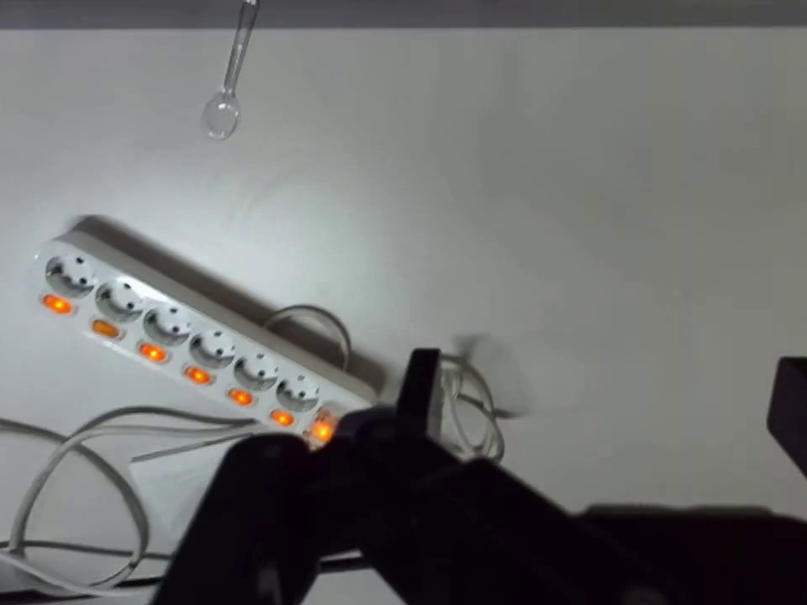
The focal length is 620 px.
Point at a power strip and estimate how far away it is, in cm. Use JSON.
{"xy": [118, 301], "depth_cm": 54.3}
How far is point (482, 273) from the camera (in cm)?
60.2
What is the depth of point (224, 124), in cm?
52.4
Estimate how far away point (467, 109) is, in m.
0.544
